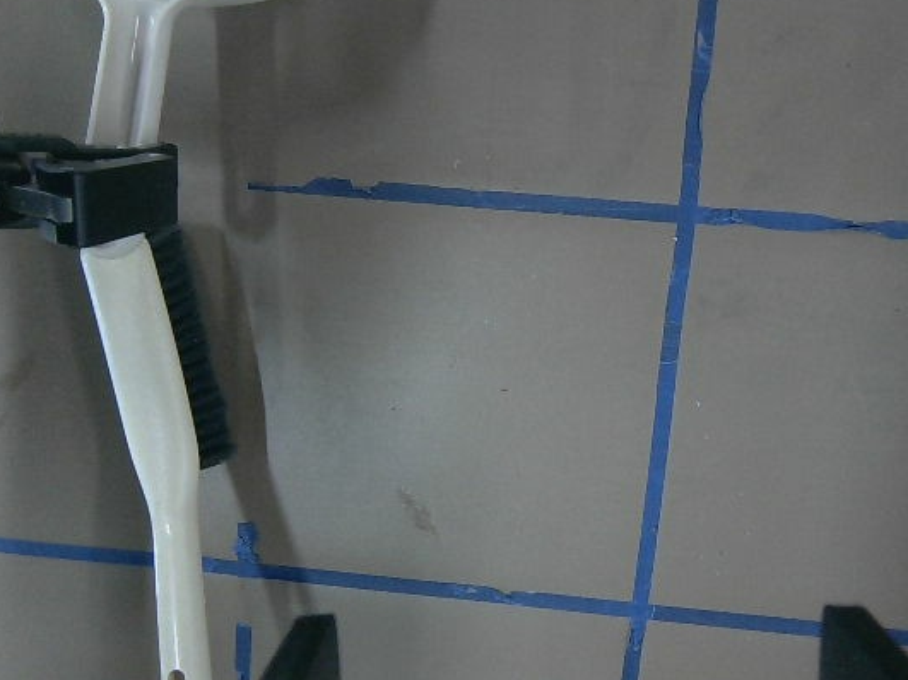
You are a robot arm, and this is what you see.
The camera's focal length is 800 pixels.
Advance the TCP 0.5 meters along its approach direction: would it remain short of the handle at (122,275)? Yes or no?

No.

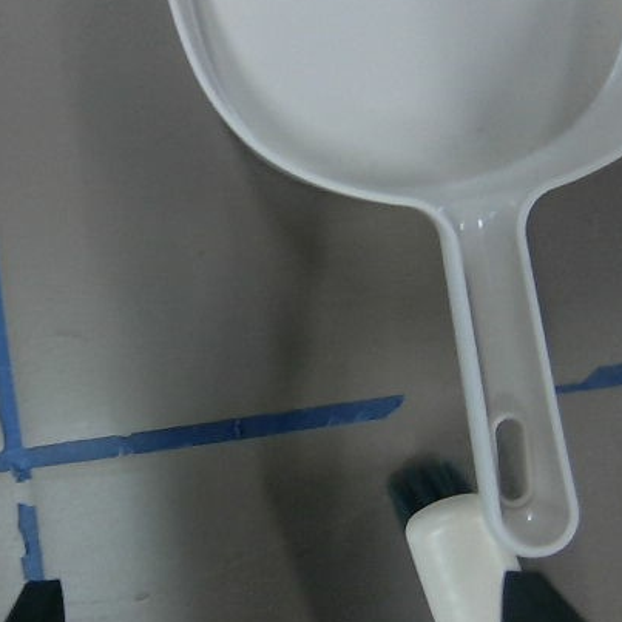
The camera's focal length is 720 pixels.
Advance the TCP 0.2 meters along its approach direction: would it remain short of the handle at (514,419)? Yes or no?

No.

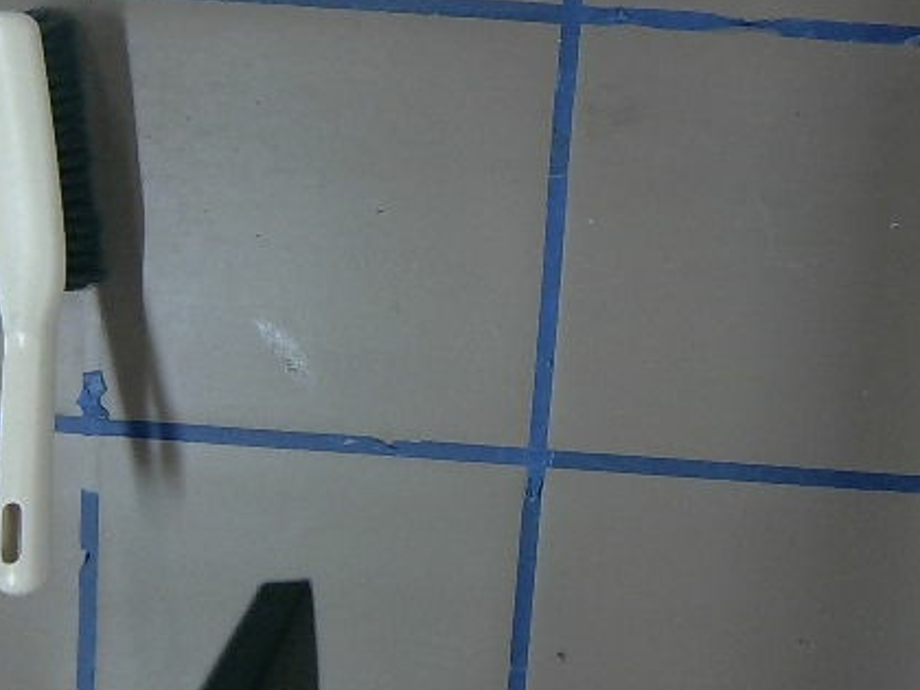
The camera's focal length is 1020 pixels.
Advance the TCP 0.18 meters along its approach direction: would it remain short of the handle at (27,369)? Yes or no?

Yes.

